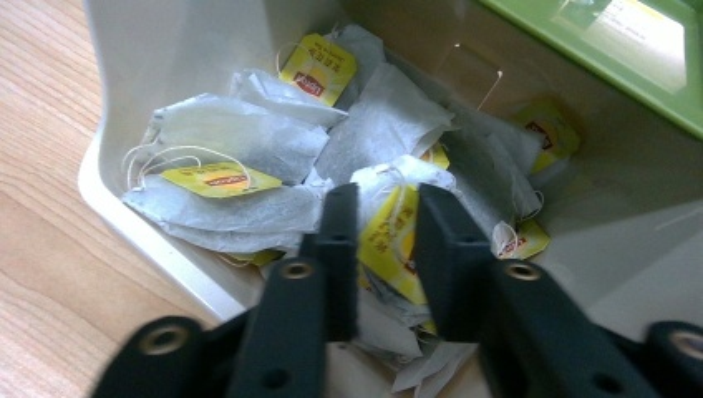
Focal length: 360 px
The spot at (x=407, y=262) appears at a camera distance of 10 centimeters.
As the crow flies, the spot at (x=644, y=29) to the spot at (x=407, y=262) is 10 centimeters.
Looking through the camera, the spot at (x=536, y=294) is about 6 centimeters away.
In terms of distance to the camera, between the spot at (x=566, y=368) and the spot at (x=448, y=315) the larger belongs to the spot at (x=448, y=315).
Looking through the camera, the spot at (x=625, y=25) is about 11 centimeters away.
